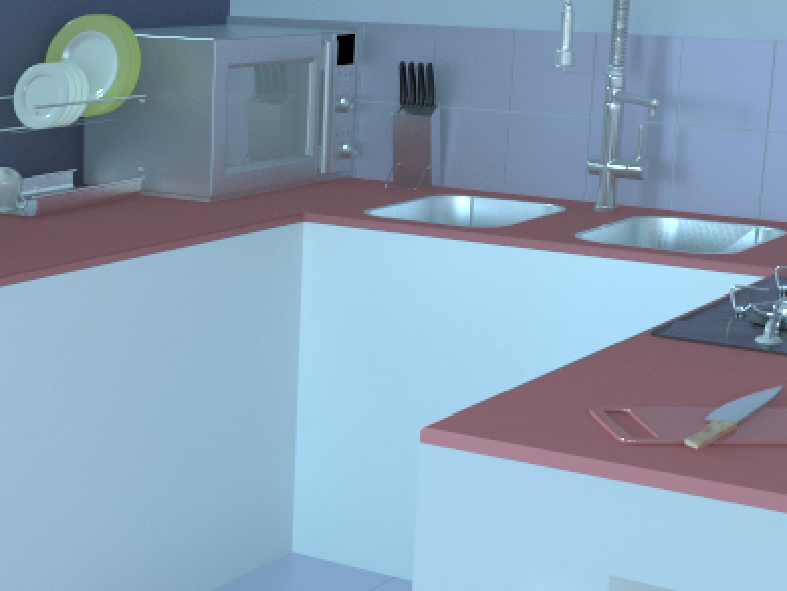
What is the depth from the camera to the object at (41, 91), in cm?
371.7
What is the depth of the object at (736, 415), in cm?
216.7
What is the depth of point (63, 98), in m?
3.718
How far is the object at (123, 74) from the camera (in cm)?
385.8
